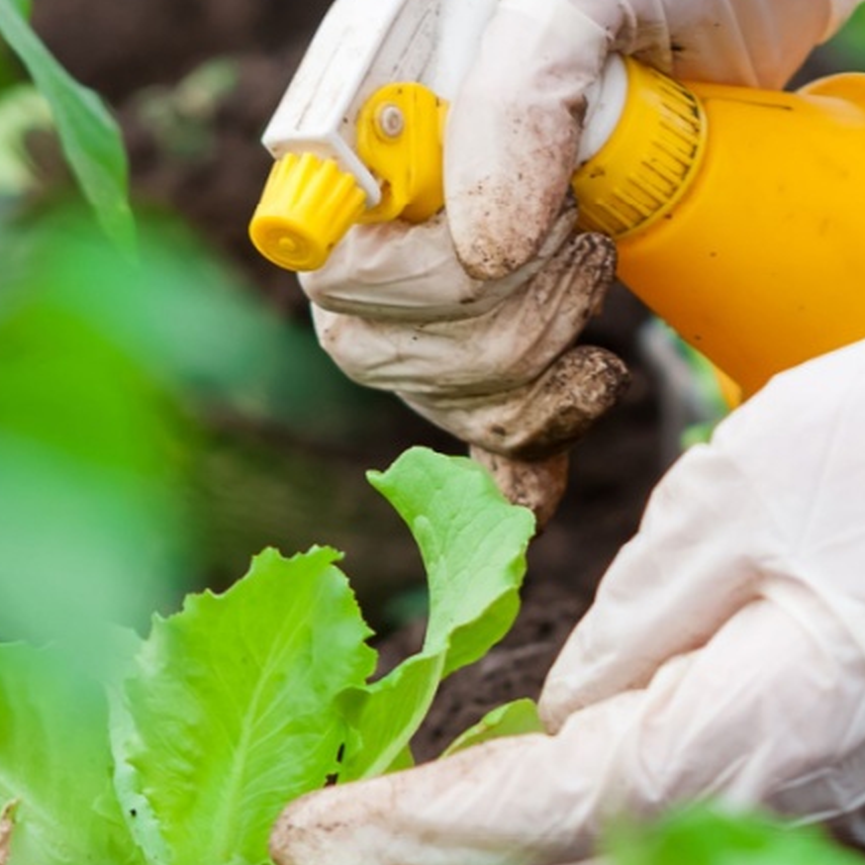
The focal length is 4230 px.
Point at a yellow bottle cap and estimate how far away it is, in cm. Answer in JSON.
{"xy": [338, 195], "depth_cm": 79.8}
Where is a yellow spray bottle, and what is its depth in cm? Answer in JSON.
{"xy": [821, 257], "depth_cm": 83.5}
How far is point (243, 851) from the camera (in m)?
0.78
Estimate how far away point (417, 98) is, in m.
0.82
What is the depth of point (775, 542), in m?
0.77
